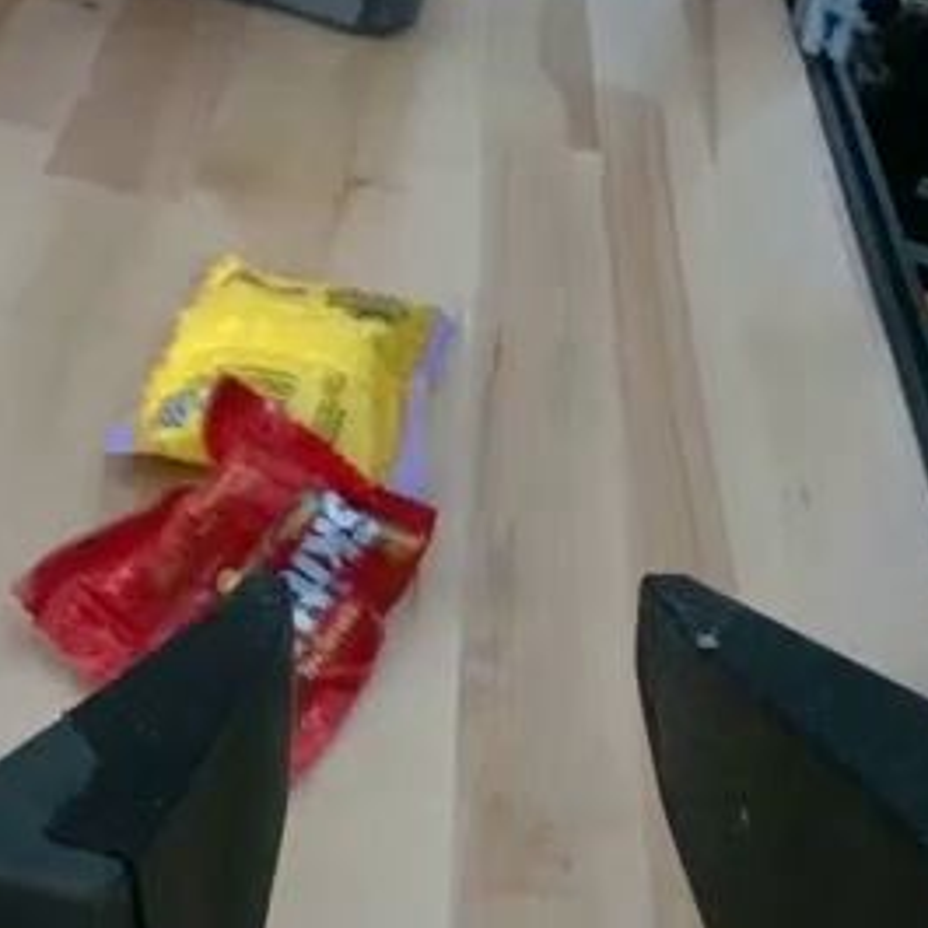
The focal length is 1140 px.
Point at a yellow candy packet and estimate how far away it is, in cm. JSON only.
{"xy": [330, 344], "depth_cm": 28.9}
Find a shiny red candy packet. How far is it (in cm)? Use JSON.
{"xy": [292, 516], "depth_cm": 25.1}
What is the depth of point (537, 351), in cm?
33.3
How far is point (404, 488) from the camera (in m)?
0.277
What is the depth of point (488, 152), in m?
0.391
